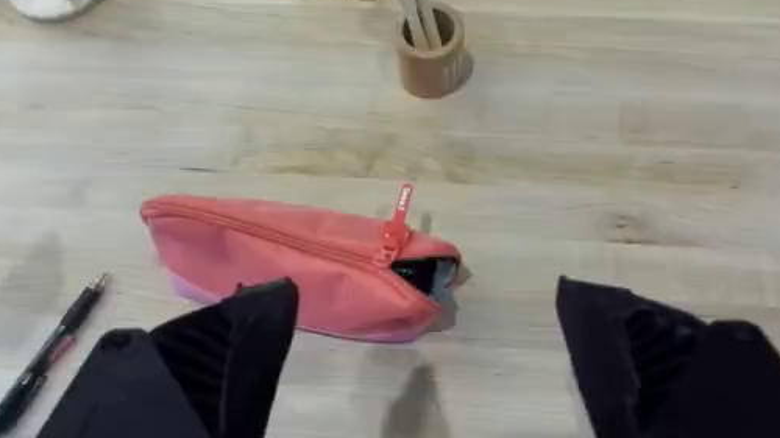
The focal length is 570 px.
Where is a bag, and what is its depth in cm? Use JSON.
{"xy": [294, 265], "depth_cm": 38.7}
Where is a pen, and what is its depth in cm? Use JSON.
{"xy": [47, 359], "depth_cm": 44.3}
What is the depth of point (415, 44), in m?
0.481
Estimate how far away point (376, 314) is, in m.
0.382
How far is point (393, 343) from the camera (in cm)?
43.9
